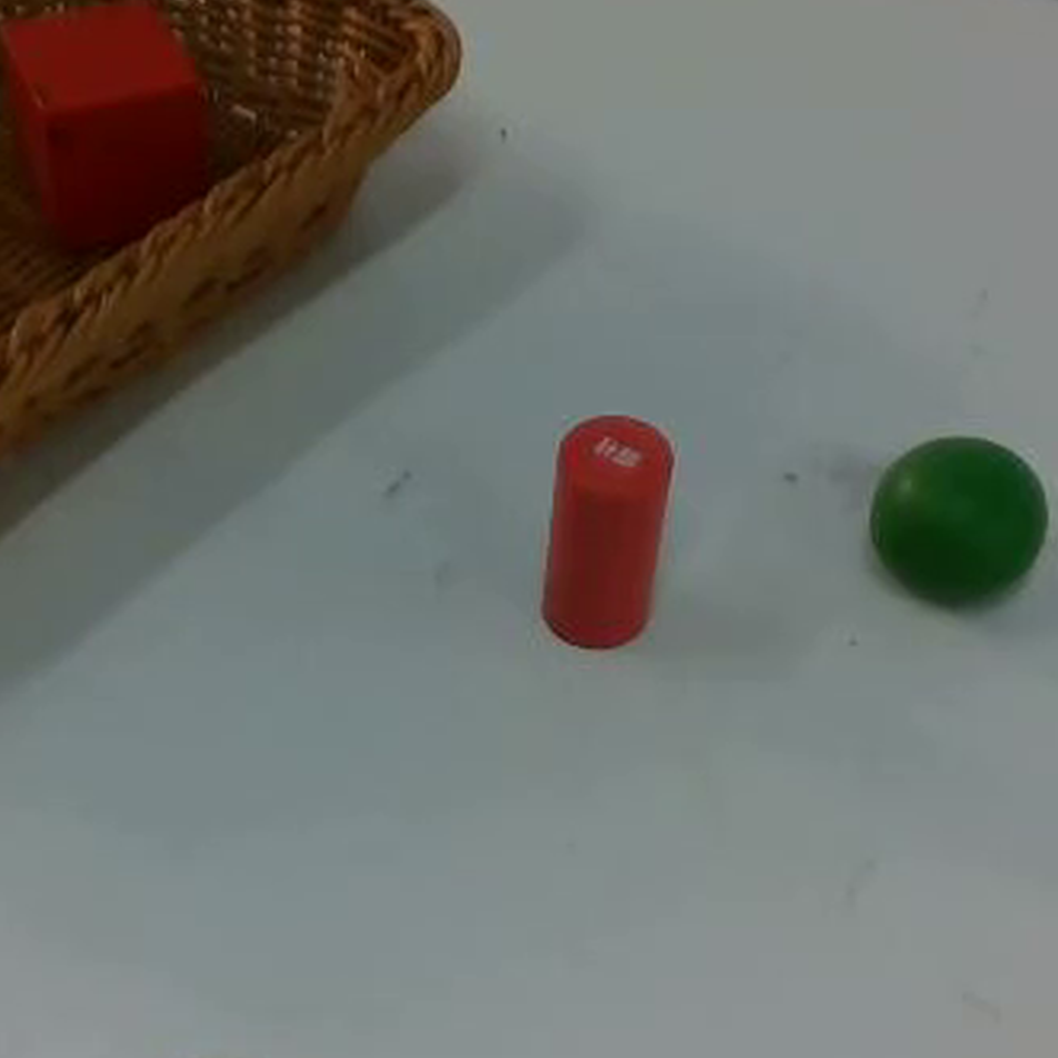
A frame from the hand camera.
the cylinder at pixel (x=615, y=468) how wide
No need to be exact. 27 mm
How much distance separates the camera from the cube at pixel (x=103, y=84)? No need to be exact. 571 mm
